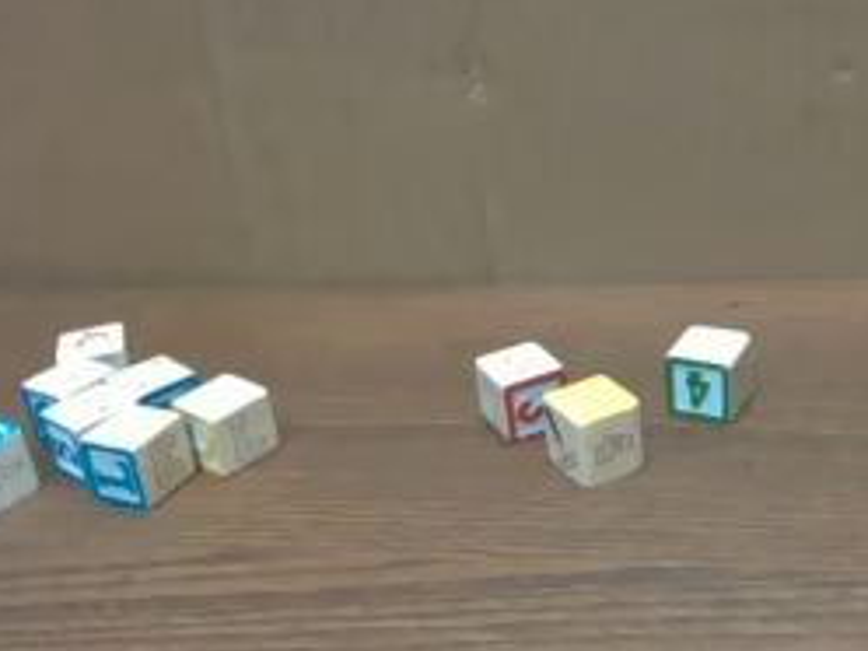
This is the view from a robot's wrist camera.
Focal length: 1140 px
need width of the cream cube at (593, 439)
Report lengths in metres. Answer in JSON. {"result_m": 0.038}
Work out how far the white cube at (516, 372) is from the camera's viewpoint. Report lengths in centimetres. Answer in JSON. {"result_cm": 49.0}
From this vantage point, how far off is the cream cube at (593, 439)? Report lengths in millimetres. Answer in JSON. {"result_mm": 451}
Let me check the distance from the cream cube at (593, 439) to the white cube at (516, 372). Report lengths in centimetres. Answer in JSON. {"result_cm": 5.7}
